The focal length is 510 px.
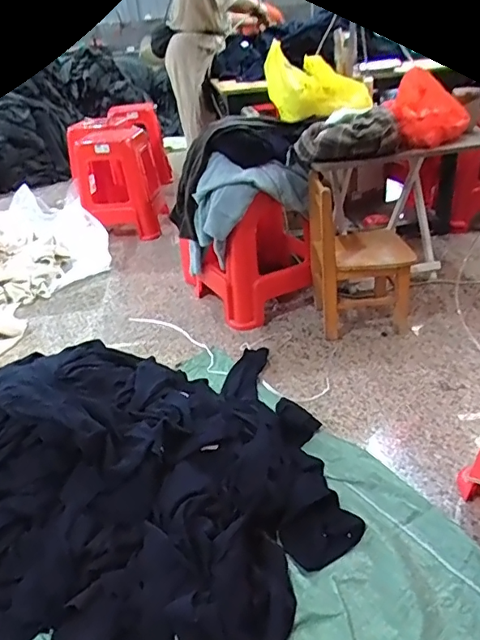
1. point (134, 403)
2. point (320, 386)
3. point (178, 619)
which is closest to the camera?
point (178, 619)

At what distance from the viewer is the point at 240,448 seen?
42.33 inches

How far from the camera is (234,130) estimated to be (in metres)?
1.503

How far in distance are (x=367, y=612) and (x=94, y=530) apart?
51.2cm

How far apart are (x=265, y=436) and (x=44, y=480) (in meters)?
0.465

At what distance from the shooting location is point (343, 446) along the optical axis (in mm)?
1246

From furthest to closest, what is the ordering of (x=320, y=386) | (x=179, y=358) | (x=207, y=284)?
(x=207, y=284), (x=179, y=358), (x=320, y=386)

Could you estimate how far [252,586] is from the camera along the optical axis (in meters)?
0.900

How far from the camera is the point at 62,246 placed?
7.830 feet

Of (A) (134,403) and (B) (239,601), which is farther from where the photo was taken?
(A) (134,403)

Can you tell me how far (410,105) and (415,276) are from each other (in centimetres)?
74.2

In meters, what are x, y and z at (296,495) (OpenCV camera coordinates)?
(0.121, 0.378, 1.093)

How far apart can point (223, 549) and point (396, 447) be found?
0.537 meters

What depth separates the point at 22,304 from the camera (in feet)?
6.770

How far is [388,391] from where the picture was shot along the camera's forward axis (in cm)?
140.9

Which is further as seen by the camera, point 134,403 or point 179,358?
point 179,358

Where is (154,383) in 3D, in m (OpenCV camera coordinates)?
(-0.192, 0.143, 1.141)

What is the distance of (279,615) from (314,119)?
4.192ft

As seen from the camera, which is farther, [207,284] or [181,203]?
[207,284]

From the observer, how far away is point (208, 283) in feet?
6.108

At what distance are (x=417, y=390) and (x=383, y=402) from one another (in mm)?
110

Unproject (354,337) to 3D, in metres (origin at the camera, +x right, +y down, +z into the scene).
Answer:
(0.375, 0.057, 1.658)

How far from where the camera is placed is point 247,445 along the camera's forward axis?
3.562ft
